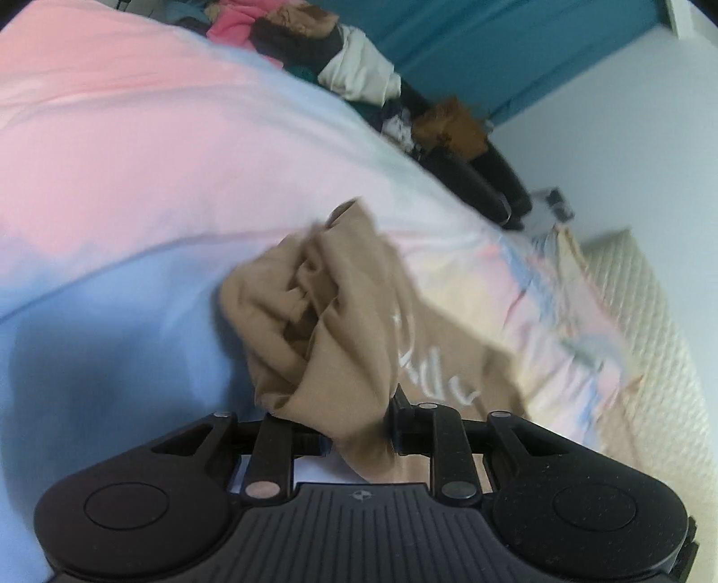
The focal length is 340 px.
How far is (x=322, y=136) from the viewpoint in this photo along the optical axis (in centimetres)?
30.0

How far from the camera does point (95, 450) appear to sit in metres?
0.094

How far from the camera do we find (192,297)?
0.162 m

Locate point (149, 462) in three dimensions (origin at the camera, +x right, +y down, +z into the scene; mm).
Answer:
(-50, 35, 61)

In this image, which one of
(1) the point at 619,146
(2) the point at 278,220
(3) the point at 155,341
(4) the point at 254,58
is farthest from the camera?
(1) the point at 619,146

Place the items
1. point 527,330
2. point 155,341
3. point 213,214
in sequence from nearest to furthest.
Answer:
point 155,341
point 213,214
point 527,330

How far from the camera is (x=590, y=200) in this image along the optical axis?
3.940ft

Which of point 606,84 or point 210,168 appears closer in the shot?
point 210,168

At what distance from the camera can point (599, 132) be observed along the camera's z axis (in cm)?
115.8

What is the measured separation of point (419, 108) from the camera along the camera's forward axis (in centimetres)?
139.3

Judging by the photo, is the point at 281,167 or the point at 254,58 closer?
the point at 281,167

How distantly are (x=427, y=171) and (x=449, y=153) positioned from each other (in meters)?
0.096

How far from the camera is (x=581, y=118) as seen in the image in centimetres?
122.1

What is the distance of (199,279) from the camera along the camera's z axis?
6.65 inches

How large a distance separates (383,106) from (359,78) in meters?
0.154

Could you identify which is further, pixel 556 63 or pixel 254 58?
pixel 556 63

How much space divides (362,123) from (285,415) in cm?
46.3

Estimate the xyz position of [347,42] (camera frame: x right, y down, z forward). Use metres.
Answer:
(-0.044, -0.821, 0.778)

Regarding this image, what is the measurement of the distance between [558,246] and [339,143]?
3.529ft

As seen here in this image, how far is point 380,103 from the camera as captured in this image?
851 millimetres

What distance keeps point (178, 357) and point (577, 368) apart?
2.276 feet

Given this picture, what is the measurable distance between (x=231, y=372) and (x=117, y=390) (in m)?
0.062

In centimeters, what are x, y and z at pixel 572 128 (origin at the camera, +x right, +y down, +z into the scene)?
(107.1, -93.5, 126.2)
